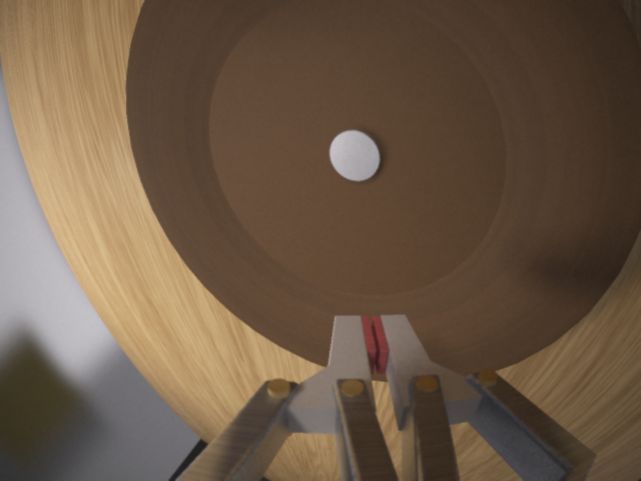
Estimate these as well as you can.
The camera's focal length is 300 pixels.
1. How far is the spot at [76, 139] from me, looking through this camera? (in cm) Format: JSON
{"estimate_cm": 21.5}
2. How far is the coin at [355, 154] away from the spot at [428, 289]? (in cm) Format: JSON
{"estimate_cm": 6.6}
3. What is the depth value of the plate at [452, 189]? (in cm) Format: JSON
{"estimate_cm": 10.1}
